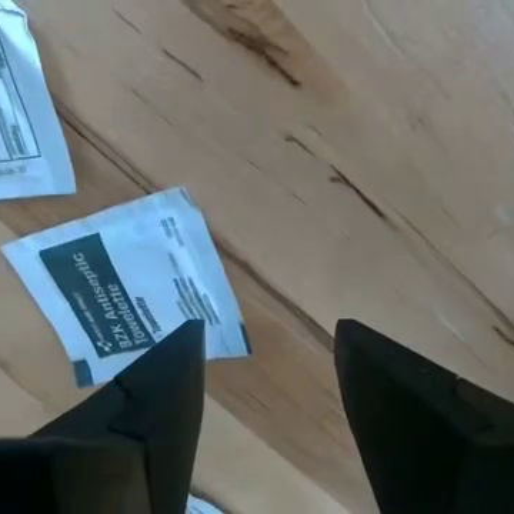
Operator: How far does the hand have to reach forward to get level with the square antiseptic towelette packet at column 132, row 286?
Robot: 2.0cm
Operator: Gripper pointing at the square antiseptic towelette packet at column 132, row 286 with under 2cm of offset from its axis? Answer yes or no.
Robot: No
